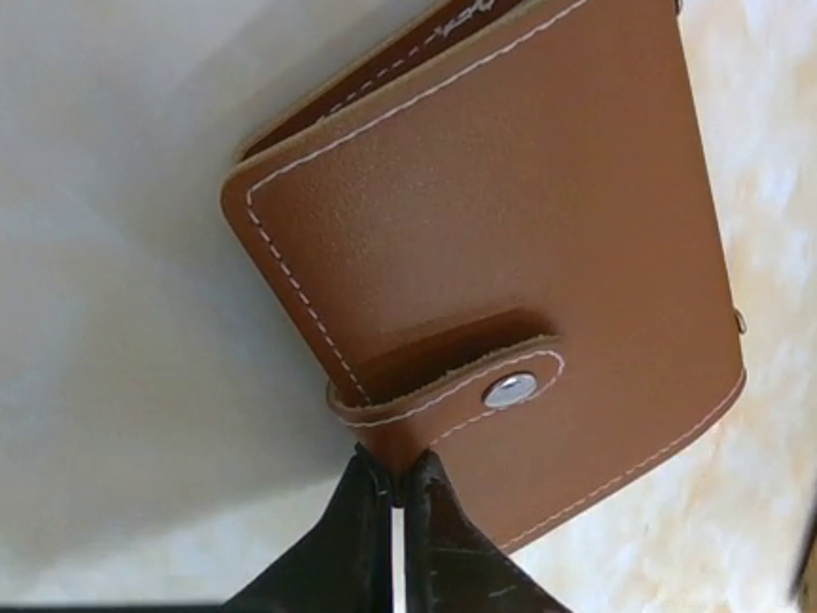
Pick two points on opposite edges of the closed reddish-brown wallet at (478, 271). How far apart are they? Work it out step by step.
Real span ≈ 6.8 cm
Endpoints: (322, 365), (699, 139)
Span in pixels = √((699 − 322)² + (365 − 139)²) = 440 px
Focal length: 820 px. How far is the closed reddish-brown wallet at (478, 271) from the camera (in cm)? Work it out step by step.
Distance = focal length × real span / span in pixels = 820 × 6.8 / 440 = 12.7 cm
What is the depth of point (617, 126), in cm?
12.0
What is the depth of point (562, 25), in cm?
10.7
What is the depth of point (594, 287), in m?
0.134
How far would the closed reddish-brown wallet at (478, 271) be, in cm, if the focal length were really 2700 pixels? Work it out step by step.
Distance = focal length × real span / span in pixels = 2700 × 6.8 / 440 = 41.7 cm
